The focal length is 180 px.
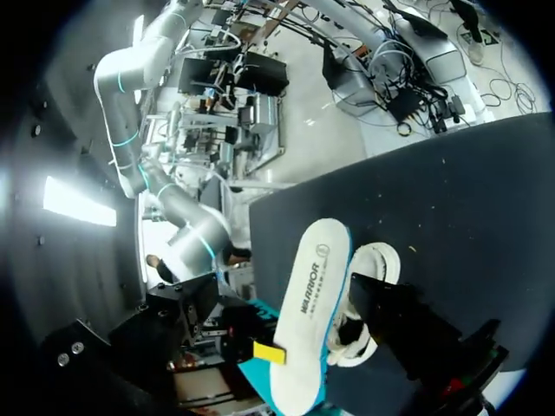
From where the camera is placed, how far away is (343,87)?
76.7 cm

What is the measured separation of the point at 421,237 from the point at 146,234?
17.537 ft

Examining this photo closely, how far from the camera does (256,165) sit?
2.21 meters

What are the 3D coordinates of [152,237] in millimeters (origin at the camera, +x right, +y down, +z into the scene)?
(-3495, 659, 3963)

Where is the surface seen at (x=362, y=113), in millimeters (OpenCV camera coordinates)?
(464, -589, 890)

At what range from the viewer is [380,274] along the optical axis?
225mm

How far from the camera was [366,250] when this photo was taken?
0.819 ft

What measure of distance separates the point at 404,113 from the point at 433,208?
2.672 feet

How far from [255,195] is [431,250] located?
2.19 m

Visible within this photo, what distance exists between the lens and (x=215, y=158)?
3.12 meters

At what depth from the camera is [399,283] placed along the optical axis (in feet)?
0.78

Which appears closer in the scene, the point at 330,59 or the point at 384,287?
the point at 384,287

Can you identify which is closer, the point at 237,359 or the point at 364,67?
the point at 237,359

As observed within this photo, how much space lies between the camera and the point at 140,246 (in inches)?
150.17

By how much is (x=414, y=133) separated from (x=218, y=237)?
3.136 feet

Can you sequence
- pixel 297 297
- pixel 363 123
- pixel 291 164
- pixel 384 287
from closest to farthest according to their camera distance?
1. pixel 384 287
2. pixel 297 297
3. pixel 363 123
4. pixel 291 164

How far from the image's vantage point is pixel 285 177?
1.81m

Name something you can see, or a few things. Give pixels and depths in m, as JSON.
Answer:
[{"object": "shoe", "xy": [381, 260], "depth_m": 0.228}, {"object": "insole", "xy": [308, 321], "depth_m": 0.152}]
